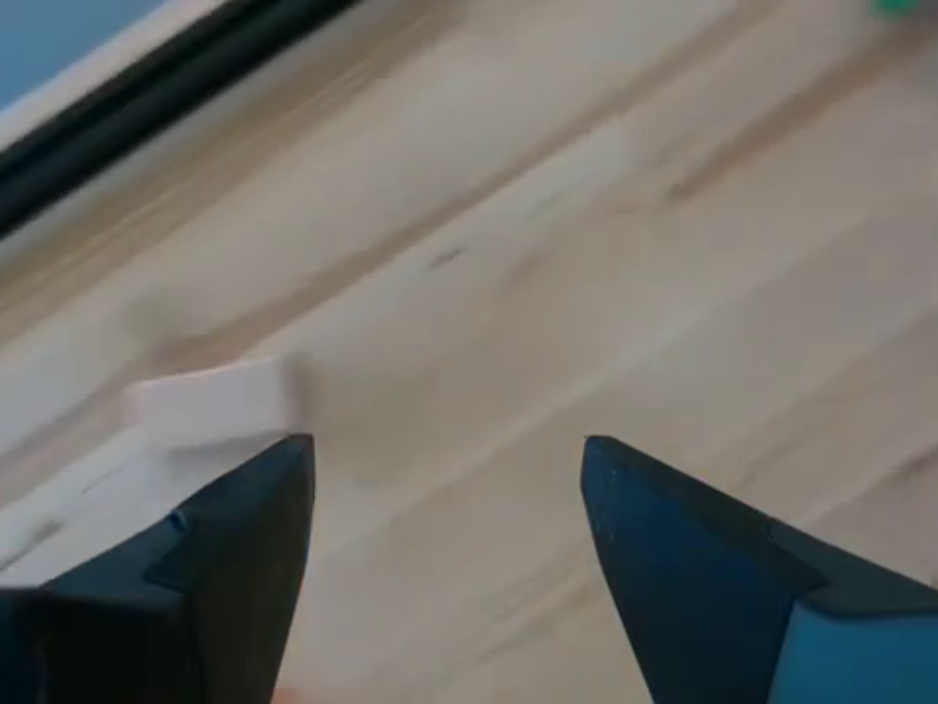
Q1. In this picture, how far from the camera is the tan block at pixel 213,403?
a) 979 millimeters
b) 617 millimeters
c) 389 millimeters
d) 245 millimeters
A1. d

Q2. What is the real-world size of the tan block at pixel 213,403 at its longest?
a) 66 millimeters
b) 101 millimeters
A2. a

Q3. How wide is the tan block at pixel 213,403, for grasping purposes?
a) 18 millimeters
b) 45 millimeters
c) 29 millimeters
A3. c

